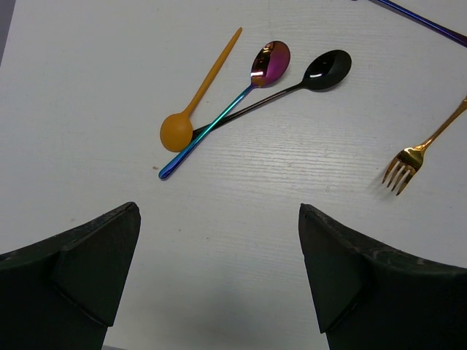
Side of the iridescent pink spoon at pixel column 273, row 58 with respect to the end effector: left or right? right
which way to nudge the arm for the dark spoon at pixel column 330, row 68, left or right right
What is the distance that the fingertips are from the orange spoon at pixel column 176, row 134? 20.3 cm
